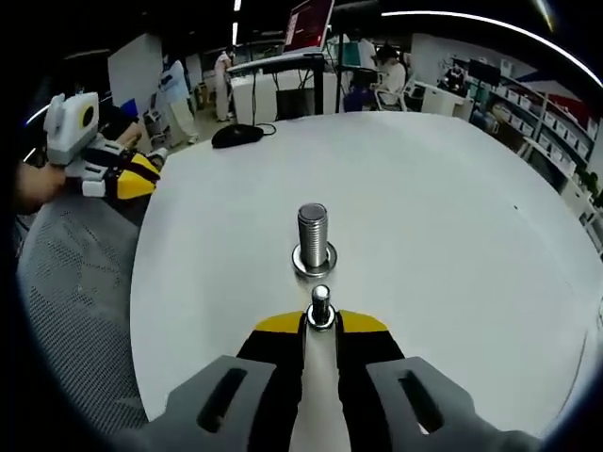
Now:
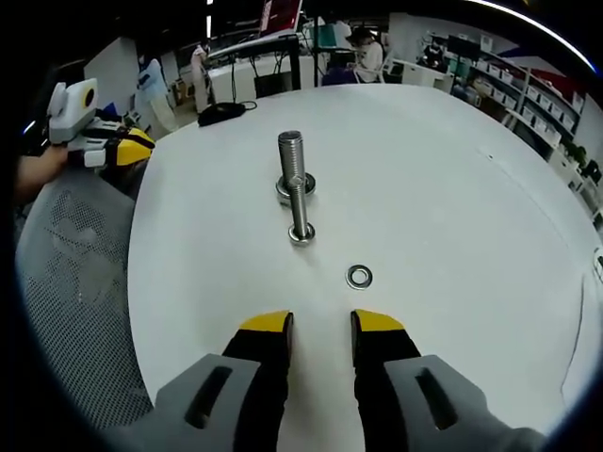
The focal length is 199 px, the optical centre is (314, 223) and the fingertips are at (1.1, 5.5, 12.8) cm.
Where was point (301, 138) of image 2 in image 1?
[325, 218]
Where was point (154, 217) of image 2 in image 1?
[161, 240]
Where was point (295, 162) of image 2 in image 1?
[317, 241]
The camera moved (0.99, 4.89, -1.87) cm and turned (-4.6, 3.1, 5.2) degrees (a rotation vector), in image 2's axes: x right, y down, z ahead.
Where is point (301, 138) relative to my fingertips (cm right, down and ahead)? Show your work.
Same point in image 1: (325, 218)
Lens distortion: too large to triangulate
Depth by eye ≈ 13.8 cm
Right of the camera ≈ -1.0 cm
Down from the camera ≈ -6.3 cm
Offset = (right, down, depth) - fingertips = (-1.0, -6.3, 13.8) - (1.1, 5.5, 12.8) = (-2.1, -11.8, 1.0) cm
Would the fingertips close on that exact spot? no
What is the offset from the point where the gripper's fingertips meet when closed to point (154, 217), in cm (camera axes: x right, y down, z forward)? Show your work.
Same point in image 1: (161, 240)
Lens distortion: too large to triangulate
Depth by eye ≈ 18.3 cm
Right of the camera ≈ -19.2 cm
Down from the camera ≈ -0.8 cm
Offset = (right, down, depth) - fingertips = (-19.2, -0.8, 18.3) - (1.1, 5.5, 12.8) = (-20.3, -6.3, 5.5) cm
Would the fingertips close on that exact spot? no
